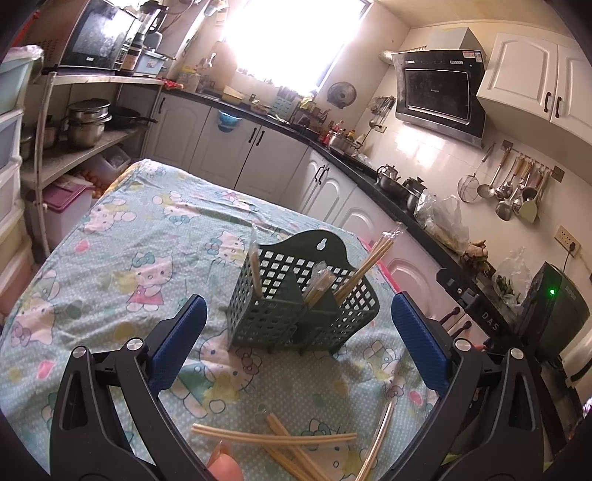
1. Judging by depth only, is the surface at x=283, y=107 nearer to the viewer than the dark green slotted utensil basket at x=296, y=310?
No
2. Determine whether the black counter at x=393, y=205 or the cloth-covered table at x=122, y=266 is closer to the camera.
The cloth-covered table
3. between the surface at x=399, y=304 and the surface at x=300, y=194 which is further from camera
The surface at x=300, y=194
